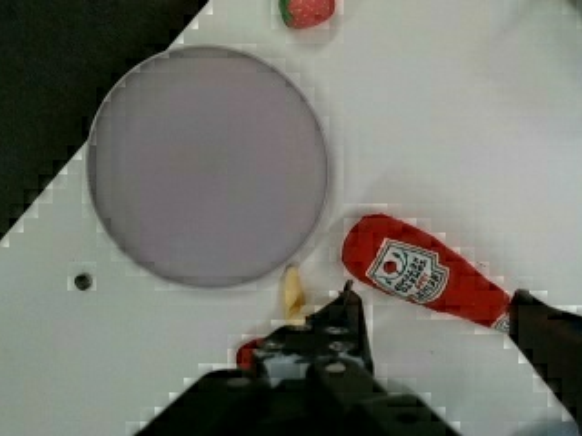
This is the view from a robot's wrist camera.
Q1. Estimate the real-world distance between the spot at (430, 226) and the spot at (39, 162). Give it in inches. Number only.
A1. 40.8

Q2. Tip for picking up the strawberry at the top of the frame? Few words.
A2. Grip lightly, don't squash it.

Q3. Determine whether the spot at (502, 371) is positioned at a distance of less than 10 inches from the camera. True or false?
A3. False.

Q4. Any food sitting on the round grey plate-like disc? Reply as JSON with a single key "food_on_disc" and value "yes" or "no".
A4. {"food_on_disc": "no"}

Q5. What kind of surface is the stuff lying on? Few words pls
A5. A flat white surface.

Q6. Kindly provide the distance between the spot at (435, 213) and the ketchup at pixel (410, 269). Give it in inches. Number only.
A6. 3.2

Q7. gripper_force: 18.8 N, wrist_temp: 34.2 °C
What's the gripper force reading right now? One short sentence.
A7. The gripper force reads 18.8 N.

